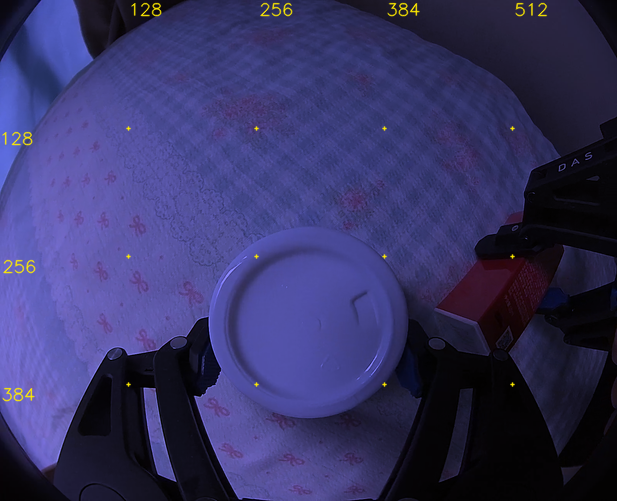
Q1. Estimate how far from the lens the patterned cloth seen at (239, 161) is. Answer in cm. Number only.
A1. 11.9

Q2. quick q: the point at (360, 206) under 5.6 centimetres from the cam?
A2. no

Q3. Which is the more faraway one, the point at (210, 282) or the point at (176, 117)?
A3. point at (176, 117)

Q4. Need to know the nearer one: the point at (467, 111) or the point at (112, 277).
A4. point at (112, 277)

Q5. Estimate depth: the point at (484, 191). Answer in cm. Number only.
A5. 11.7

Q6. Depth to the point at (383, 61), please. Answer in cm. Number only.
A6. 13.9

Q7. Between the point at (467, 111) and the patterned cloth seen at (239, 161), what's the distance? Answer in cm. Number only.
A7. 16.4

